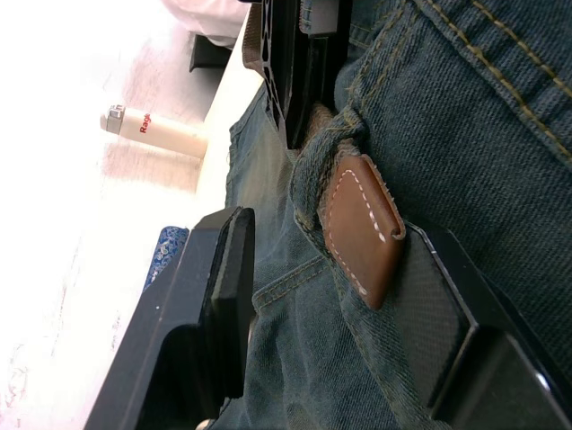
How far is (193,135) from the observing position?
737 millimetres

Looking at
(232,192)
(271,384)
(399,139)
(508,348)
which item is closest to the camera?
(508,348)

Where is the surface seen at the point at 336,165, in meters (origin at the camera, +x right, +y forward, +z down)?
(0.015, 0.104, -0.015)

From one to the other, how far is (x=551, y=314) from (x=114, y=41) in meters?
1.024

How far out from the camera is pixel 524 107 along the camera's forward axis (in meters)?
0.078

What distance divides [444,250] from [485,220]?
0.99 inches

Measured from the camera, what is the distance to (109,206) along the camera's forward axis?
0.678 meters

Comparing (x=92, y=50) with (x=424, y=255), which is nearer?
(x=424, y=255)

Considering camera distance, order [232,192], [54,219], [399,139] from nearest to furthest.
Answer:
[399,139] → [232,192] → [54,219]

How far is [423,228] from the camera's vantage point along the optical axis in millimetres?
75

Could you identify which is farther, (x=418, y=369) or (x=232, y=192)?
(x=232, y=192)

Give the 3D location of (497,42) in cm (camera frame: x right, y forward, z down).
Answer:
(4.8, 7.9, -3.9)

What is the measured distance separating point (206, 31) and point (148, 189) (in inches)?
15.48

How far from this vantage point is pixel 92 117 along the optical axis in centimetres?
74.9

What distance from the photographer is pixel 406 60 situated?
97 millimetres

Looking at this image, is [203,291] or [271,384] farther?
[271,384]

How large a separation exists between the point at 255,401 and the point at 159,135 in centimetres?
61.6

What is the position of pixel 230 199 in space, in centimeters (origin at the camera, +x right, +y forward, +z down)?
(-7.1, 44.5, -2.0)

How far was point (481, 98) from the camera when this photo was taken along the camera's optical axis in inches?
3.40

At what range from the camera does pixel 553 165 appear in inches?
2.97

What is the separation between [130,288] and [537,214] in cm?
64.9

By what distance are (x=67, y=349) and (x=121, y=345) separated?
610mm

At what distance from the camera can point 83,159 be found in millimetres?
703
